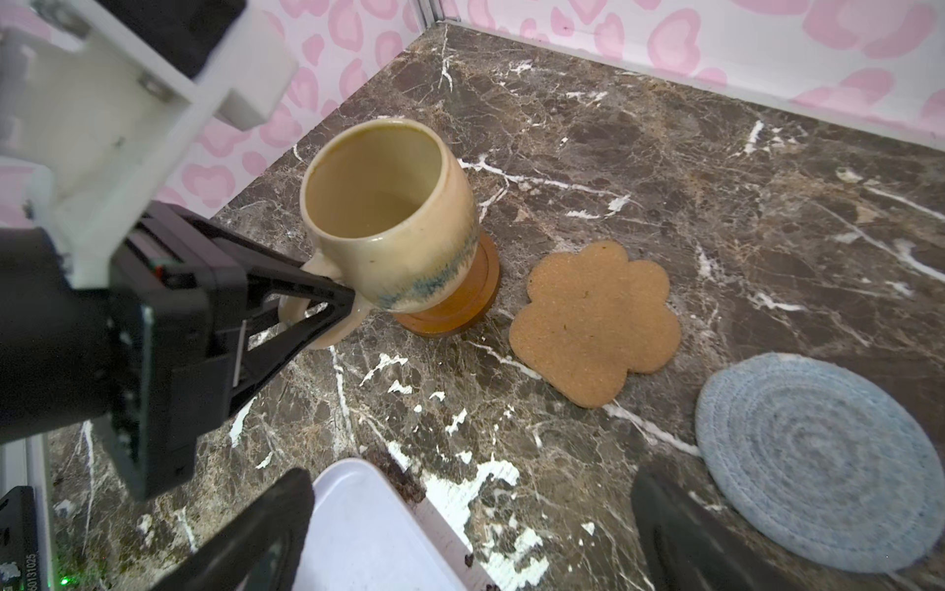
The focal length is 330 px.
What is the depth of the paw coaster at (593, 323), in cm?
25.2
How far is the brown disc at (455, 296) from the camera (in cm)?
27.5
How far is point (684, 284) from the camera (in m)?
0.253
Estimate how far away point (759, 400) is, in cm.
20.5
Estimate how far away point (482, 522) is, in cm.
21.8
